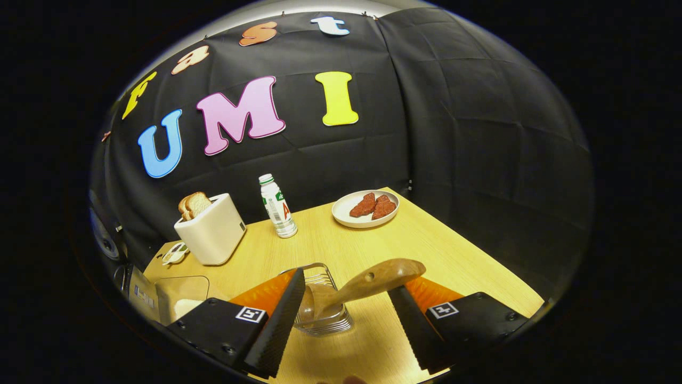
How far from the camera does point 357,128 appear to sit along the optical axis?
69.2 centimetres

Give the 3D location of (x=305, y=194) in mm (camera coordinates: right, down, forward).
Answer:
(-157, -5, 713)

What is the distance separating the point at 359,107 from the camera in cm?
66.3

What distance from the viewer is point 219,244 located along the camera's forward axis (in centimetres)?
35.3

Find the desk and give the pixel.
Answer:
(426,240)

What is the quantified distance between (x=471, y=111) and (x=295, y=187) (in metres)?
0.834

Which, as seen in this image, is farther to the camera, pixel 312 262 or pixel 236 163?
pixel 236 163

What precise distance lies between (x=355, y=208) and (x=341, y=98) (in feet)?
1.745

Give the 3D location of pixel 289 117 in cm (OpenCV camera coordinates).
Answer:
(-21.1, -35.4, 59.2)

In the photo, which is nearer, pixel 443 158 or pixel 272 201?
pixel 272 201

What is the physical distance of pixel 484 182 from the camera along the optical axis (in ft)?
1.718

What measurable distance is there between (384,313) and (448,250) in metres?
0.187

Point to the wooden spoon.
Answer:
[367, 283]

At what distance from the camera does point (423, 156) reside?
0.740 meters

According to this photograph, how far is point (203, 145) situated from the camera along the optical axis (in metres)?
0.501

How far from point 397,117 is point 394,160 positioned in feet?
0.825

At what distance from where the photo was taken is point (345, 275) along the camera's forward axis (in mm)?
290

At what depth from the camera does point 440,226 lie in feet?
1.156
